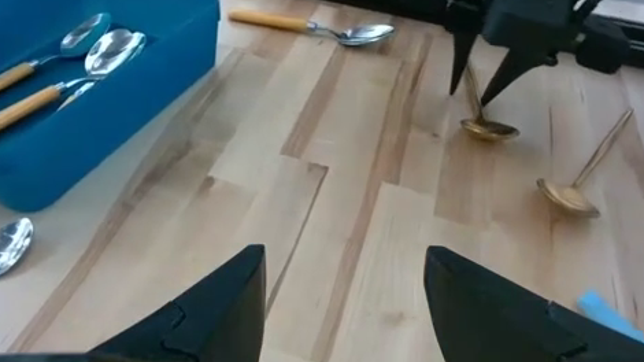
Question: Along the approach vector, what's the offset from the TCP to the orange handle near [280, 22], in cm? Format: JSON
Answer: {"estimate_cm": 43.6}

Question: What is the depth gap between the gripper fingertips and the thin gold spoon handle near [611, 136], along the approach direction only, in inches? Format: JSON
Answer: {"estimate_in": 12.0}

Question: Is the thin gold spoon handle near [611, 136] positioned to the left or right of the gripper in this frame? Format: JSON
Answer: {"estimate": "right"}

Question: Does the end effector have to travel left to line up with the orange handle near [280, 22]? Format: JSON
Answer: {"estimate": true}

